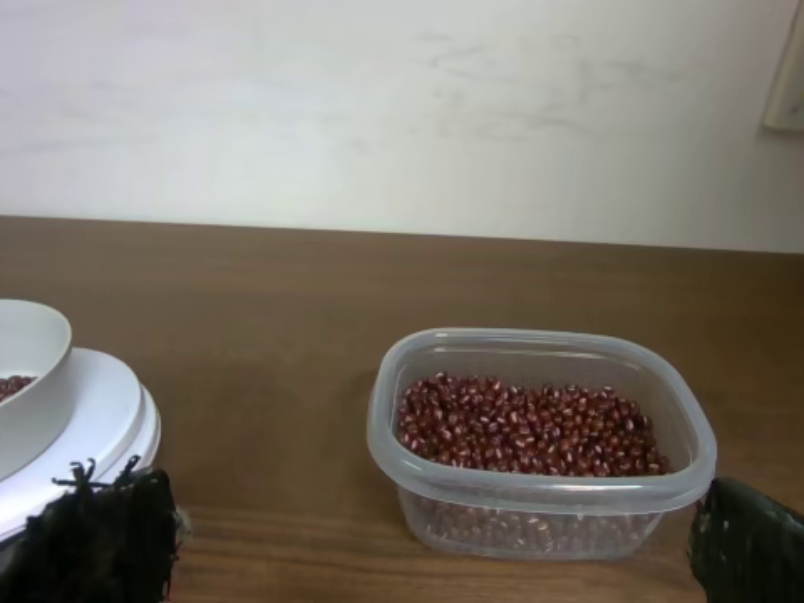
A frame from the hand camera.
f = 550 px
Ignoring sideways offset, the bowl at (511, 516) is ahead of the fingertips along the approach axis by 11 cm.
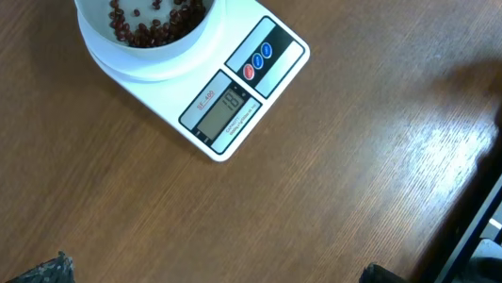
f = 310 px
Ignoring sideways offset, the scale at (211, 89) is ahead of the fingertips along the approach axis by 24 cm.
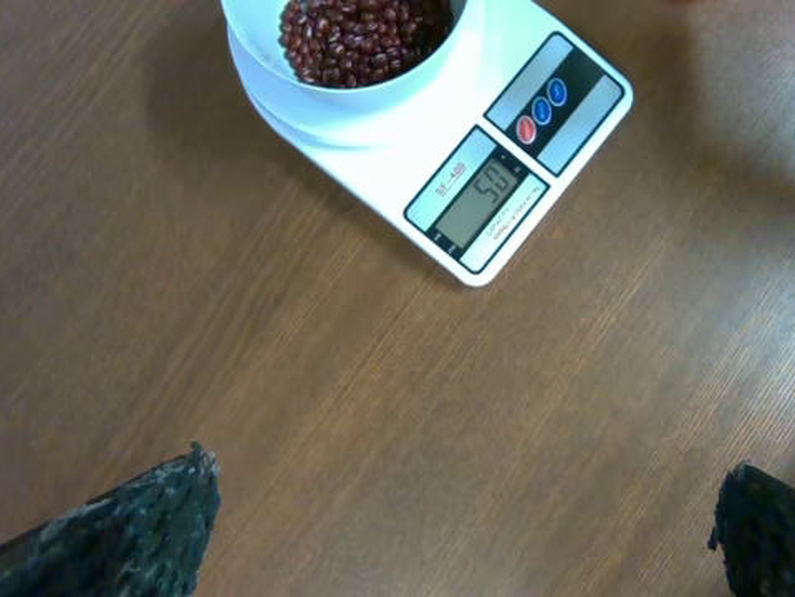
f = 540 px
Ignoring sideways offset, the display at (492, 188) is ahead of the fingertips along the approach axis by 23 cm.
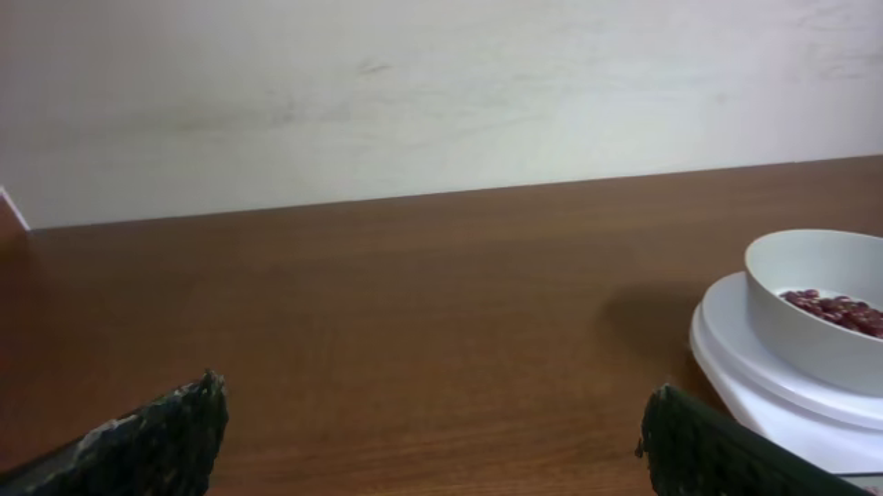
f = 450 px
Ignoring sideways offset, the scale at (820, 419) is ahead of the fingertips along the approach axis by 11 cm.
